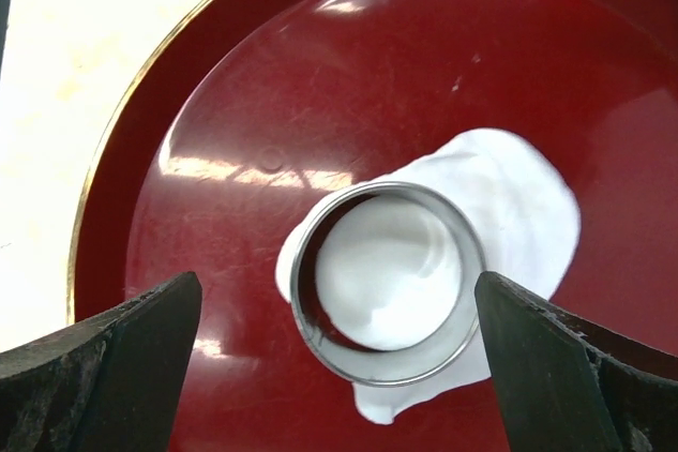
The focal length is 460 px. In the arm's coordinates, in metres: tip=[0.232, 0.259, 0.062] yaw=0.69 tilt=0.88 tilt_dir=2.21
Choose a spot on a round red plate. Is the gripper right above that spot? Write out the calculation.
Round red plate: pixel (386, 60)
Spot straight below the gripper: (333, 274)
Error right in the picture ≈ 0.022 m
Error up in the picture ≈ 0.091 m
Picture right, in the arm's axes = (cos(yaw), sin(yaw)) = (cos(0.69), sin(0.69)) = (0.771, 0.637)
Picture up, in the arm's axes = (-sin(yaw), cos(yaw)) = (-0.637, 0.771)
Move = error right * picture right + error up * picture up = 0.022 * (0.771, 0.637) + 0.091 * (-0.637, 0.771) = (-0.041, 0.084) m
Goal = tip + move = (0.232, 0.259) + (-0.041, 0.084) = (0.191, 0.343) m
Length of the move = sqrt((-0.041)^2 + 0.084^2) = 0.093 m
Lined up (within 0.02 m)? 0.093 >= 0.02, so no
